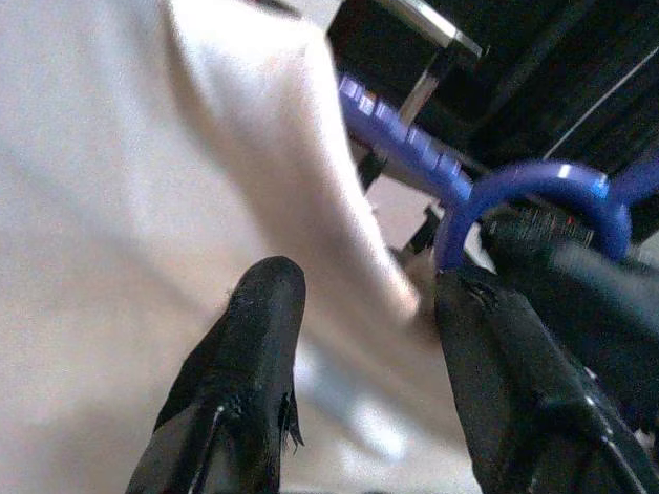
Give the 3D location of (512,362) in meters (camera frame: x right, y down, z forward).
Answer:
(0.027, 0.017, 0.064)

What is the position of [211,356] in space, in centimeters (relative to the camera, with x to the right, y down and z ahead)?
(-1.8, 1.7, 6.5)

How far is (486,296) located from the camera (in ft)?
0.27

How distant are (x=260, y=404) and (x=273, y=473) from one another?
13 millimetres

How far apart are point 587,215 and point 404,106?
479 millimetres

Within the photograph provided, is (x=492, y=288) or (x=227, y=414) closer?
(x=227, y=414)

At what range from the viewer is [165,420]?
0.205ft

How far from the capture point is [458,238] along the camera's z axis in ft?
0.31

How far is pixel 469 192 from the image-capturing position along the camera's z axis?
0.304 ft

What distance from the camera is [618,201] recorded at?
8.9 cm

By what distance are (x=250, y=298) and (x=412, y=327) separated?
4.2cm

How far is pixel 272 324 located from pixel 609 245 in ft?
0.24

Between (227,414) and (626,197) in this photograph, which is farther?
(626,197)

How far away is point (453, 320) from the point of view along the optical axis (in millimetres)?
87

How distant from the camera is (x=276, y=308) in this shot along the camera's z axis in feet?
0.25

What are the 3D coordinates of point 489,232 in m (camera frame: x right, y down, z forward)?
(0.035, -0.003, 0.094)

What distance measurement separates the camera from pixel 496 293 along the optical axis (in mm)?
83

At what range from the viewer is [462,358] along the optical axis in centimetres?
7.9

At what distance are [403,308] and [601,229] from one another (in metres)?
0.05
